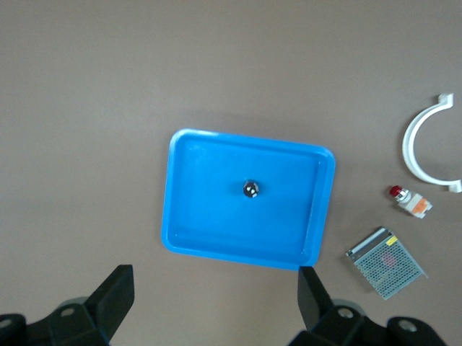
In which direction and by how much should the end effector translate sideways to align with the capacitor @ column 251, row 189?
It's 4.5 cm to the right.
Please estimate how far the capacitor @ column 251, row 189 lies ahead of the gripper tips along its pointing axis.
38.5 cm along the approach axis.
